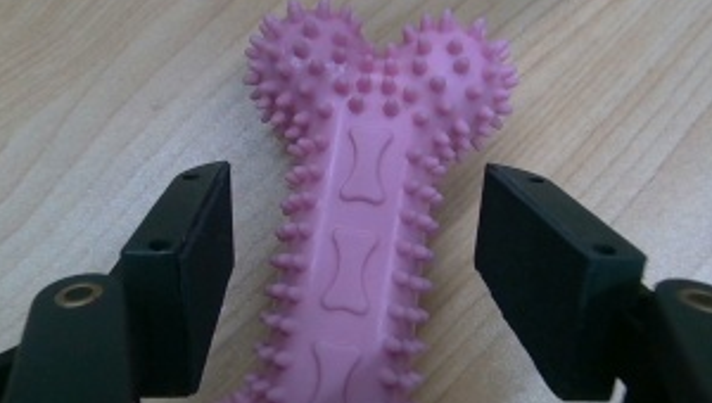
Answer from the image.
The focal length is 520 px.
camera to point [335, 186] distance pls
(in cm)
8.4 centimetres.

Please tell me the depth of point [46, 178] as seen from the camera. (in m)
That's 0.127 metres.

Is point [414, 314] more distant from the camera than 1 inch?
yes

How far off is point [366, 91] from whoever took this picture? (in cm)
8.9 centimetres, roughly.

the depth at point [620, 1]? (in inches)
It's roughly 5.6 inches from the lens.

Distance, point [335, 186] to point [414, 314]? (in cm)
That's roughly 2.3 centimetres.

